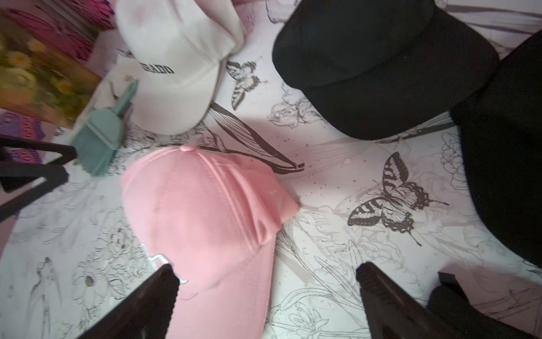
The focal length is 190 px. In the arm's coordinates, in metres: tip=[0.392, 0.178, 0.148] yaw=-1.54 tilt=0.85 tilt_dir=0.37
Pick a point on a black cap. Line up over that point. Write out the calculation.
Black cap: pixel (382, 61)
Where the gripper would land: (310, 253)
Offset right in the image ~ 0.098 m
Offset up in the image ~ 0.188 m
Image right, in the arm's axes = (cos(yaw), sin(yaw)) = (cos(-1.54), sin(-1.54)) = (0.031, -1.000)
Image up, in the arm's axes = (-sin(yaw), cos(yaw)) = (1.000, 0.031)
Move = offset right * image right + offset up * image up = 0.098 * (0.031, -1.000) + 0.188 * (1.000, 0.031) = (0.191, -0.092) m
Goal = tip + move = (0.392, 0.178) + (0.191, -0.092) = (0.583, 0.086) m
Distance to move = sqrt(0.191**2 + (-0.092)**2) = 0.212 m
Lined up before moving (within 0.02 m)? 0.212 >= 0.02, so no
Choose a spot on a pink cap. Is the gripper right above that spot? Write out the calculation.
Pink cap: pixel (207, 205)
Where the gripper would land: (310, 253)
Offset right in the image ~ -0.065 m
Offset up in the image ~ 0.039 m
Image right, in the arm's axes = (cos(yaw), sin(yaw)) = (cos(-1.54), sin(-1.54)) = (0.031, -1.000)
Image up, in the arm's axes = (-sin(yaw), cos(yaw)) = (1.000, 0.031)
Move = offset right * image right + offset up * image up = -0.065 * (0.031, -1.000) + 0.039 * (1.000, 0.031) = (0.037, 0.066) m
Goal = tip + move = (0.392, 0.178) + (0.037, 0.066) = (0.429, 0.244) m
Distance to move = sqrt(0.037**2 + 0.066**2) = 0.076 m
Lined up (within 0.02 m)? 0.076 >= 0.02, so no
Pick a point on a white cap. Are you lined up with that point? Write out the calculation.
White cap: pixel (179, 45)
Where the gripper would land: (310, 253)
Offset right in the image ~ -0.144 m
Offset up in the image ~ 0.247 m
Image right, in the arm's axes = (cos(yaw), sin(yaw)) = (cos(-1.54), sin(-1.54)) = (0.031, -1.000)
Image up, in the arm's axes = (-sin(yaw), cos(yaw)) = (1.000, 0.031)
Move = offset right * image right + offset up * image up = -0.144 * (0.031, -1.000) + 0.247 * (1.000, 0.031) = (0.243, 0.152) m
Goal = tip + move = (0.392, 0.178) + (0.243, 0.152) = (0.635, 0.330) m
Distance to move = sqrt(0.243**2 + 0.152**2) = 0.287 m
Lined up (within 0.02 m)? 0.287 >= 0.02, so no
